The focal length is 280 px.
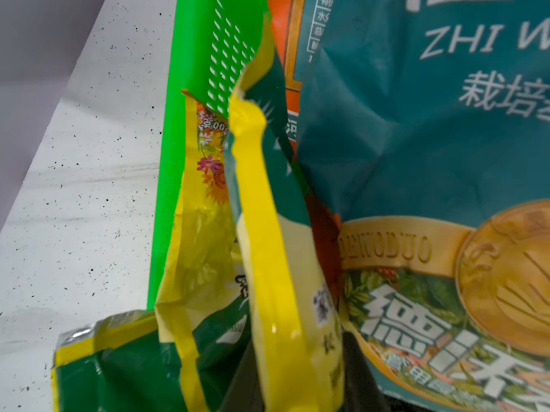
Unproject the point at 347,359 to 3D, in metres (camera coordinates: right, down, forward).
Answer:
(0.018, 0.035, 0.069)

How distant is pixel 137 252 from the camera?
0.858 ft

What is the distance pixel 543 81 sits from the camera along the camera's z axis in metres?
0.060

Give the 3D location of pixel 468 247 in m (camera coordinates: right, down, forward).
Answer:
(0.063, 0.013, 0.084)

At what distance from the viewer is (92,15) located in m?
0.299

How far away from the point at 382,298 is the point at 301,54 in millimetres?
107

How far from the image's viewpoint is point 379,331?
115 mm

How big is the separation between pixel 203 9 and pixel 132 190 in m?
0.161

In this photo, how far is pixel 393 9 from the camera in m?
0.073

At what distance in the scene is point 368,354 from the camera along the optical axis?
0.267 feet

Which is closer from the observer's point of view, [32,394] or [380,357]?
[380,357]

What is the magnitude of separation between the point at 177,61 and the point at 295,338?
0.519ft

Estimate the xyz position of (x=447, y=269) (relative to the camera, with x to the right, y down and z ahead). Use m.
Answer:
(0.059, 0.021, 0.090)

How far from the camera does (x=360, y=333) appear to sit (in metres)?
0.118

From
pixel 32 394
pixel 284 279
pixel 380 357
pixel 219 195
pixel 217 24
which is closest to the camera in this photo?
pixel 284 279

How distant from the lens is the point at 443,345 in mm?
99

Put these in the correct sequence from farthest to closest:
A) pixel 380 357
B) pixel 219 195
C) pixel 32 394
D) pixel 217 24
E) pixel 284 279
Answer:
pixel 32 394, pixel 217 24, pixel 219 195, pixel 380 357, pixel 284 279

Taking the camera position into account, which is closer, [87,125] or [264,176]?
[264,176]

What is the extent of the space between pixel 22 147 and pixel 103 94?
0.279 feet

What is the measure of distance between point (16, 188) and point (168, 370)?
0.882 ft

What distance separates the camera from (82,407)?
0.112 m

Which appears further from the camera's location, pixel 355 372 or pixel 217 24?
pixel 217 24
